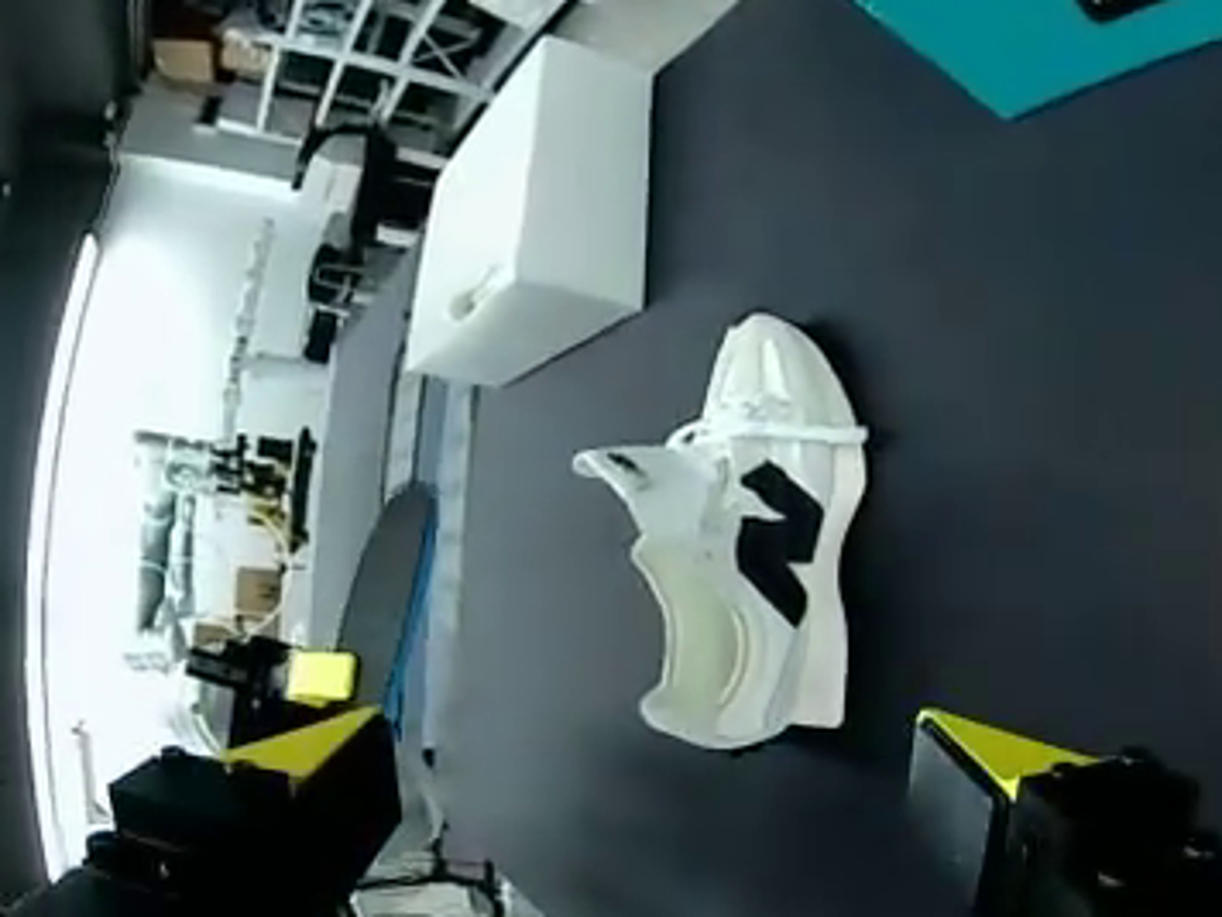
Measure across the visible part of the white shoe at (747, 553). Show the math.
Actual span ≈ 21.0 cm
Edges: (705, 400), (793, 721)
Span in the image = sqrt((793 - 705)^2 + (721 - 400)^2) = 333 px
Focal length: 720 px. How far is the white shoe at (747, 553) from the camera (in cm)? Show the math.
Depth = focal length * actual span / span in the image = 720 * 21.0 / 333 = 45.4 cm
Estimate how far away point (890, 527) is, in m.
0.43
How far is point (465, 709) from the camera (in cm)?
100.0
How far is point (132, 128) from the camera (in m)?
3.70
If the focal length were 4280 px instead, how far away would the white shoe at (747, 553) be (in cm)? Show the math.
Depth = focal length * actual span / span in the image = 4280 * 21.0 / 333 = 269.9 cm
